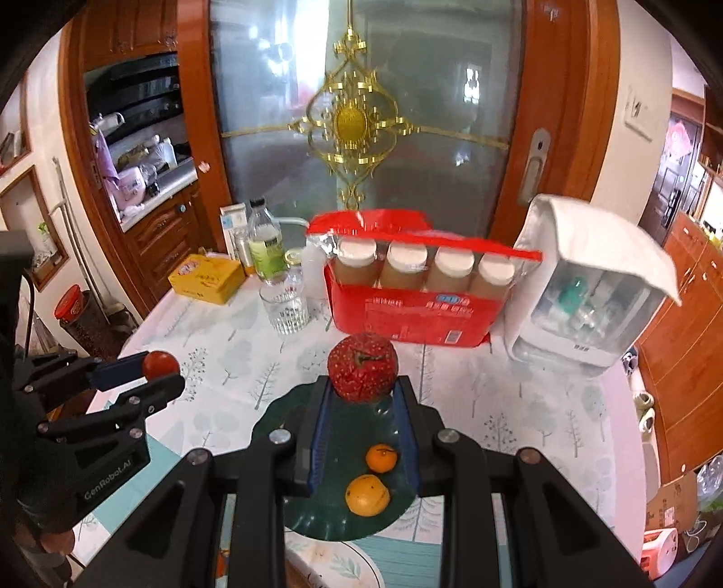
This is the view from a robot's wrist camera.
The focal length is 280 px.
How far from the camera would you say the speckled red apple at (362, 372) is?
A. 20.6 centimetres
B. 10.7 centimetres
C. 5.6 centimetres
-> B
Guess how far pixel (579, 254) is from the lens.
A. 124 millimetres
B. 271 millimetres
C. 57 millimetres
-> B
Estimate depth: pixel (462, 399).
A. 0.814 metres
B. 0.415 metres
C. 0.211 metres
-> B
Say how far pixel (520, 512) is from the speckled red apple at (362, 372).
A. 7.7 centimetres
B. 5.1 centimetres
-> A
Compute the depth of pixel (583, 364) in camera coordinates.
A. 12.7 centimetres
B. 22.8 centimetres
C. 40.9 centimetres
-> C
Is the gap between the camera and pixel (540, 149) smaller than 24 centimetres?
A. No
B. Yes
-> A
